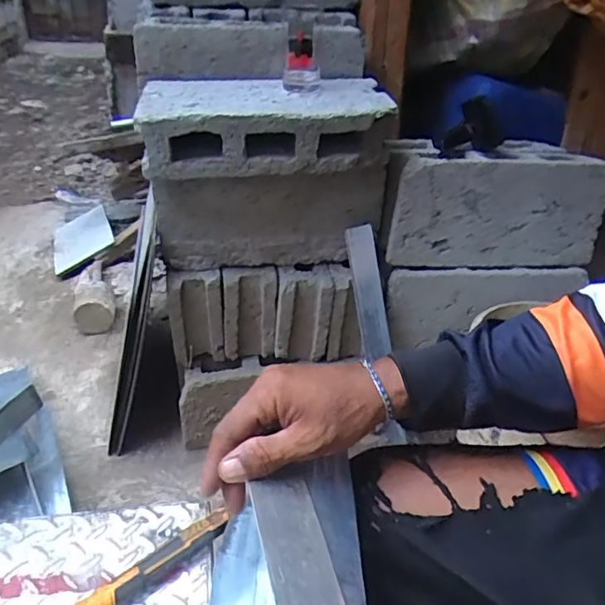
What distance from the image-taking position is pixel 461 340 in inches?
15.53

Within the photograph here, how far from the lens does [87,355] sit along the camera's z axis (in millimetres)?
1409

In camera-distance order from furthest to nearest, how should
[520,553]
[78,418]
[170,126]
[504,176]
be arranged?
[78,418] > [504,176] > [170,126] > [520,553]

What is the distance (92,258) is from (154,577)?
1378mm

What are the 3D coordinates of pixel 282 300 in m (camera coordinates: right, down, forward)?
(-0.037, -0.004, 1.004)

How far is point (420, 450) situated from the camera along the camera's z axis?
44.2cm

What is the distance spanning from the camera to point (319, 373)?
15.29 inches

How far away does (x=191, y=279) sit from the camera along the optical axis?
972 millimetres

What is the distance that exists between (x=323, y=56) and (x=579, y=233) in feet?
1.906

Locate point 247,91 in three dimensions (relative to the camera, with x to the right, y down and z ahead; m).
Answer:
(-0.094, -0.360, 0.938)

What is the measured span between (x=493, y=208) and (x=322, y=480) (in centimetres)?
75.7

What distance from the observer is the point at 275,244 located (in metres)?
1.014

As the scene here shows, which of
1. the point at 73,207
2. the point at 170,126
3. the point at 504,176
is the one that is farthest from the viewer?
the point at 73,207

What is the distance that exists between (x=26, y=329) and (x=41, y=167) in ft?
4.219

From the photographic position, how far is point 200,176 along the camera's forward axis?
34.00 inches

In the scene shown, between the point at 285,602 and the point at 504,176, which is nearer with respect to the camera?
the point at 285,602

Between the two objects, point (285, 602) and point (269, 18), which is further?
point (269, 18)

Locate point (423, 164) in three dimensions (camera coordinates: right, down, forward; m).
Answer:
(0.207, -0.237, 0.945)

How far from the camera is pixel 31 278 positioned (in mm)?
1756

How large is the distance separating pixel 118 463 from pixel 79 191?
1.612 metres

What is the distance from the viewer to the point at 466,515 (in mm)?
394

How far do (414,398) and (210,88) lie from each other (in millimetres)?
728

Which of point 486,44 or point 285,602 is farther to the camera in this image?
point 486,44
